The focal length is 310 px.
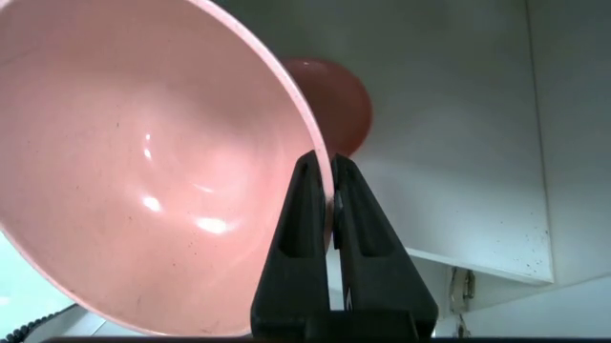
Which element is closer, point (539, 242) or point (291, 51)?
point (539, 242)

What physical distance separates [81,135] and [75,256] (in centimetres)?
6.2

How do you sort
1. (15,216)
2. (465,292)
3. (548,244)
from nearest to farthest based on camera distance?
(15,216), (548,244), (465,292)

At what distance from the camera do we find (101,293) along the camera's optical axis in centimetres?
15.7

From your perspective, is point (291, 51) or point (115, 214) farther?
point (291, 51)

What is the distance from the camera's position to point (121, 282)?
0.531ft

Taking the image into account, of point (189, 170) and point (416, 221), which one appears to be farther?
point (416, 221)

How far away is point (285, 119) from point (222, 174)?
5.7cm

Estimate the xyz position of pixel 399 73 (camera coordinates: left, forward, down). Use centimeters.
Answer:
(-9.8, 32.0, -10.2)

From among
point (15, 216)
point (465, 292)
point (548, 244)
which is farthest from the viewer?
point (465, 292)

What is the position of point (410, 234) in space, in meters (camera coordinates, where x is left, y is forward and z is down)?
(-0.085, 0.252, 0.051)

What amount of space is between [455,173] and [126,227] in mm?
250

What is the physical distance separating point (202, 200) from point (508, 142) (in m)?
0.259

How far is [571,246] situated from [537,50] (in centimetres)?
19.4

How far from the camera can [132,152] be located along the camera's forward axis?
0.171 m

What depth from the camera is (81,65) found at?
14.1 centimetres

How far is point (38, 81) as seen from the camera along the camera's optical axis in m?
0.137

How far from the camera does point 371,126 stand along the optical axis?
29.9 cm

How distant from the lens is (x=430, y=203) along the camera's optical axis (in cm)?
25.9

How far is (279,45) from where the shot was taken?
0.364 m

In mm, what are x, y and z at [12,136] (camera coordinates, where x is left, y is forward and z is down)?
(133, 139, -16)

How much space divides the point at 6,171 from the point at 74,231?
0.040m

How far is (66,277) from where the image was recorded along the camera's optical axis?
151 millimetres
